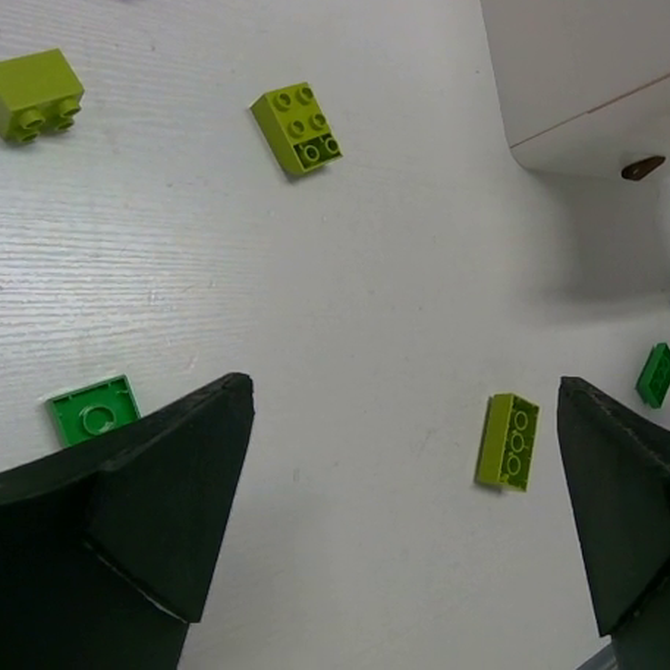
Tool tip moves 33 cm along its heading. Still short of the green lego at (28, 94) afterwards? Yes or no?
no
Tool tip moves 7 cm along its heading. Still short of the yellow-green brick at (507, 450) afterwards? Yes or no?
yes
Align with the yellow-green brick at (507, 450): left or right? Reply in plain English.
Right, as far as I can tell.
Determine the left-right offset of the green lego at (28, 94) from the fingertips. In cm, please. Reply in plain English.
Maybe 15.7 cm to the left.
